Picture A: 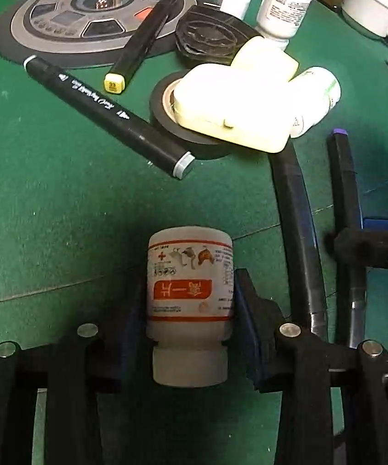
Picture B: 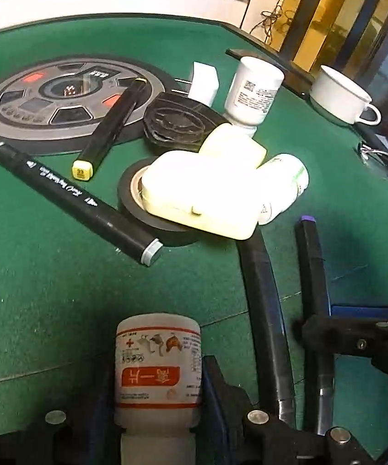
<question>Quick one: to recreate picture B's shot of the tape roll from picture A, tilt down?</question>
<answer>No.</answer>
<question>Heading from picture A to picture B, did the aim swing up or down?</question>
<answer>Up.</answer>
